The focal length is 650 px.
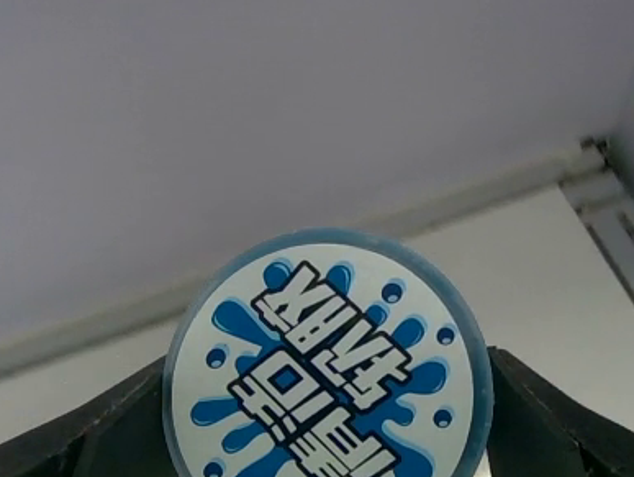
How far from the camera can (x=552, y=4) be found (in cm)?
40.1

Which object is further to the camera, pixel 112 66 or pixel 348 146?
pixel 348 146

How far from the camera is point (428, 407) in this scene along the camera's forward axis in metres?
0.114

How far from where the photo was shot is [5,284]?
1.540 ft

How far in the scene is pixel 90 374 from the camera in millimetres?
470

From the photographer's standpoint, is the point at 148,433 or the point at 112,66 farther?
the point at 112,66

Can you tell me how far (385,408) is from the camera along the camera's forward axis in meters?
0.115

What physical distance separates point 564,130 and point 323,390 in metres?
0.448

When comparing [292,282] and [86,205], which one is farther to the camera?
[86,205]

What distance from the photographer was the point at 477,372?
11.5 centimetres

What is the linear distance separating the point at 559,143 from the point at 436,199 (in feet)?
0.361

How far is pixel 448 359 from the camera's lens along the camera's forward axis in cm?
11.6

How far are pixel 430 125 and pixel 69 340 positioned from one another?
31.1 cm

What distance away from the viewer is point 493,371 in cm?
13.1

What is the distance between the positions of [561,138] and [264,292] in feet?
1.464

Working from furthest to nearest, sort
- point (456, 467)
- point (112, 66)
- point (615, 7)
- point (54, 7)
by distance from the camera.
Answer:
point (615, 7)
point (112, 66)
point (54, 7)
point (456, 467)

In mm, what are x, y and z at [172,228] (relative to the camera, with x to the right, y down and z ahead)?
(-102, -6, 472)

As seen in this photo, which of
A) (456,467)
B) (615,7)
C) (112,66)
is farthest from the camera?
(615,7)

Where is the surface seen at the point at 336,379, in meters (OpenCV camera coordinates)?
(0.004, 0.026, 0.118)

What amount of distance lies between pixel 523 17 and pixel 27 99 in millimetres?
293

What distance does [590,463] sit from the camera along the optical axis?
0.080m

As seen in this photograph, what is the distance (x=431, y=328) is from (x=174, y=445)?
5.3 centimetres

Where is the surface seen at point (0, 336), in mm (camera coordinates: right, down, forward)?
(-245, 77, 512)
